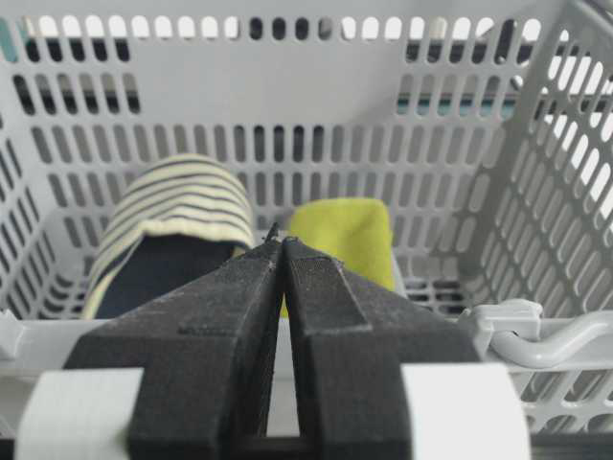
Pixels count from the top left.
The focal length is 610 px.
Seen from the camera, the cloth at (344, 236) lies at a depth of 433 mm.
Seen from the camera, the slipper at (173, 205) lies at a depth of 413 mm.
From the look of it, the point at (237, 193) is 458 mm from the camera.
Between the point at (151, 286) and the point at (520, 194), the more distant from the lens is the point at (520, 194).
Measured from the camera, the point at (411, 188) sits behind the point at (185, 49) by 102 mm.
In camera coordinates, the point at (204, 226) has a depth of 391 mm.
Measured in 3D, the distance from the slipper at (173, 205) to the cloth at (344, 236) is 121 mm.
